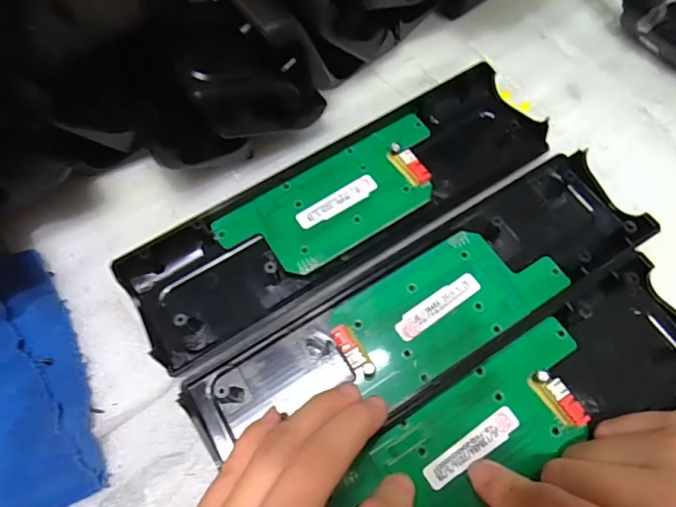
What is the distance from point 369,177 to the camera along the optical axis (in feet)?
0.89

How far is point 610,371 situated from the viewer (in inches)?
9.98

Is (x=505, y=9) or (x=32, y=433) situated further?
(x=505, y=9)

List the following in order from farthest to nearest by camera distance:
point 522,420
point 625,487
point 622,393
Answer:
1. point 622,393
2. point 522,420
3. point 625,487

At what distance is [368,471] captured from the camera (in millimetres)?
203

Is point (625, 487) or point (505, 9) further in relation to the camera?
point (505, 9)

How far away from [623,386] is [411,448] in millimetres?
124

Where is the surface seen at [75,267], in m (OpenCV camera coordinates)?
(-0.147, 0.008, 0.263)

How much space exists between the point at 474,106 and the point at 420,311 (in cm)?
13.9

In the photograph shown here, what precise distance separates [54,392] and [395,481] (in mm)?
170

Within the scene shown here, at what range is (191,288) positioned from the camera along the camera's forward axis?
0.838ft

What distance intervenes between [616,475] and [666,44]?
27.1cm

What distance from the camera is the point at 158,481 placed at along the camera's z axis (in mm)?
221

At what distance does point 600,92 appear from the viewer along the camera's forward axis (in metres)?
0.30

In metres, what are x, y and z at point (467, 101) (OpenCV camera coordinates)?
(0.081, -0.094, 0.293)

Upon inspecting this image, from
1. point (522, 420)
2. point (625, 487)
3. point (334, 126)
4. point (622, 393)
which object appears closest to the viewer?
point (625, 487)

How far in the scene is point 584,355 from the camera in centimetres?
26.3

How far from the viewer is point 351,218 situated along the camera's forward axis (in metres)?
0.26

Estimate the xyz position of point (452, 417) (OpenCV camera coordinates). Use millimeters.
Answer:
(53, 75, 217)

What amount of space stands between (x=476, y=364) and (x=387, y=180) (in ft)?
0.36

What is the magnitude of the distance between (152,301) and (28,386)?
7.0cm

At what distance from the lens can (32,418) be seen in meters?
0.23

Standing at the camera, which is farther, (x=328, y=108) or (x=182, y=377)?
(x=328, y=108)
